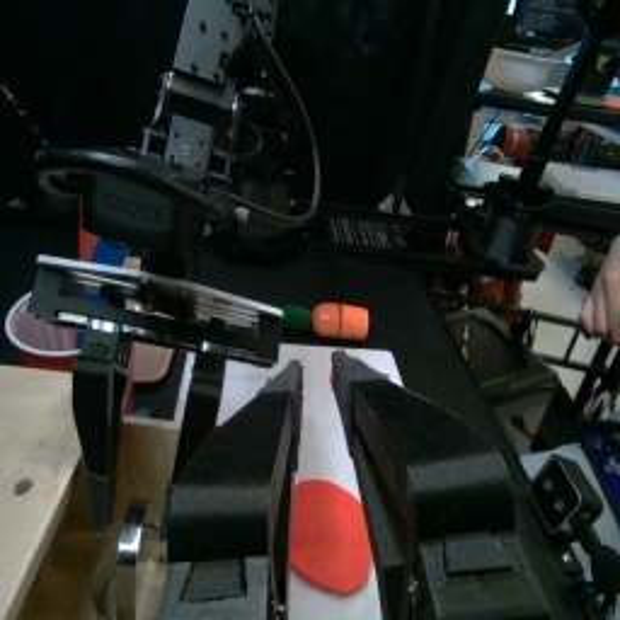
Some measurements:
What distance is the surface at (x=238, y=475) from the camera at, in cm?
Approx. 7.6 cm.

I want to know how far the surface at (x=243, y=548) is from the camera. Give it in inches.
Approx. 2.7 in.

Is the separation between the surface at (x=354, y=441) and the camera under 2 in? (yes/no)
No.

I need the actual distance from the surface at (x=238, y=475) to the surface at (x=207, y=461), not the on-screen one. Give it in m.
Approx. 0.009 m.

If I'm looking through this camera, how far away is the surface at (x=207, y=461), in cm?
Approx. 8.0 cm.

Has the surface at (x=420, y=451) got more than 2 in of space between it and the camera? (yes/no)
Yes.

